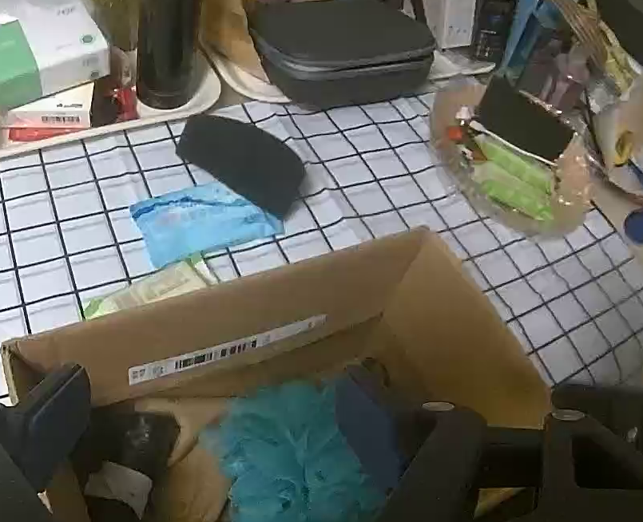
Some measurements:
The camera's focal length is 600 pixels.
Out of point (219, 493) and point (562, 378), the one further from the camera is point (562, 378).
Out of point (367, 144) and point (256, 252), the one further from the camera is point (367, 144).
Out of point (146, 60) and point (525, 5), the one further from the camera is point (525, 5).
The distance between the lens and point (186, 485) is 36.3 centimetres.
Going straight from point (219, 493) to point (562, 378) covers 33.7 centimetres.
